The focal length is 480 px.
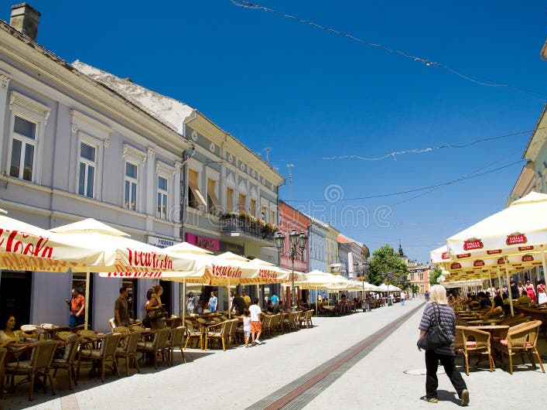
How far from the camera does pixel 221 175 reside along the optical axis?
2507 cm

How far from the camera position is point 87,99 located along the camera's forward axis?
15708 millimetres

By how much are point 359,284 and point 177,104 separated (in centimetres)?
2054

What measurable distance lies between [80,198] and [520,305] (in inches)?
537

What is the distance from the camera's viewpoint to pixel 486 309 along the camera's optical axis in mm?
14903

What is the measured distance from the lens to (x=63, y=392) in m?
7.77

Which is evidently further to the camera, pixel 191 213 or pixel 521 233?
pixel 191 213

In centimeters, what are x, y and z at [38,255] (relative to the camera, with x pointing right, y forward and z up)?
(-318, 662, -69)

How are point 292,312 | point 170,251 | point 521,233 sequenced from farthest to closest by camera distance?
point 292,312
point 170,251
point 521,233

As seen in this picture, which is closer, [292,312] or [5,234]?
[5,234]

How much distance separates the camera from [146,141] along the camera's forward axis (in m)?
18.9

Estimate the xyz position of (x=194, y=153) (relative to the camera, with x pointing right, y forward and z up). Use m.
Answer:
(-3.64, 22.41, 2.38)

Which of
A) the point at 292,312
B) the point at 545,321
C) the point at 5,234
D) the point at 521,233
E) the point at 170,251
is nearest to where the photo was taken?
the point at 5,234

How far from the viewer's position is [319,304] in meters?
36.5

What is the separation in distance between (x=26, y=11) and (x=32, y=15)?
23 centimetres

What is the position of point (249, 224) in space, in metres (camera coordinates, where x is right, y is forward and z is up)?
(-1.29, 26.15, -1.06)

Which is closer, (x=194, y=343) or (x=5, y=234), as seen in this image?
(x=5, y=234)

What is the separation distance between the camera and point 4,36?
12344 millimetres

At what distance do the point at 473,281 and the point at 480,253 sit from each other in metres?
35.4

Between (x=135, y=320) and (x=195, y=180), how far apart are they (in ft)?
28.5

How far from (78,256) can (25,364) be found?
70.1 inches

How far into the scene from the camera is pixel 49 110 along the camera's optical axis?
1399 cm

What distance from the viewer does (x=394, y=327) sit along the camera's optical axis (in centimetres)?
2016
